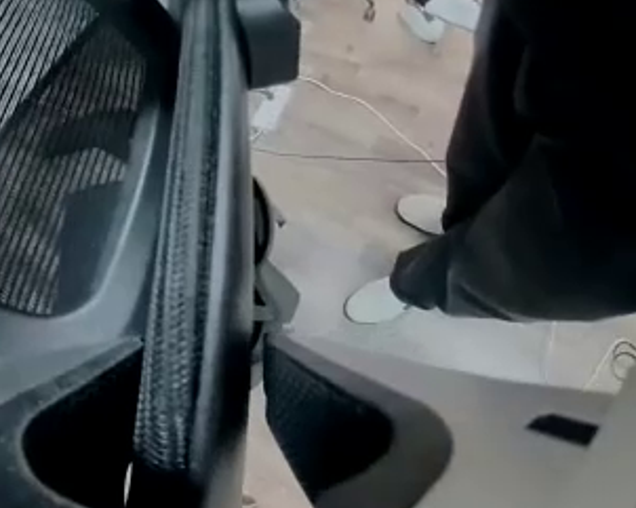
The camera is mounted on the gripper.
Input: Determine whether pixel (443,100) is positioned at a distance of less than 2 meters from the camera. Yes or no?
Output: Yes.
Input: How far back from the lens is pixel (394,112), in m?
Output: 1.23 meters.
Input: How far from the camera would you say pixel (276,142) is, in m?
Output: 1.19 meters.
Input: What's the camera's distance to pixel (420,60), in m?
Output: 1.29 meters.
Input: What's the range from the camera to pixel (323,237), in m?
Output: 1.13 meters.
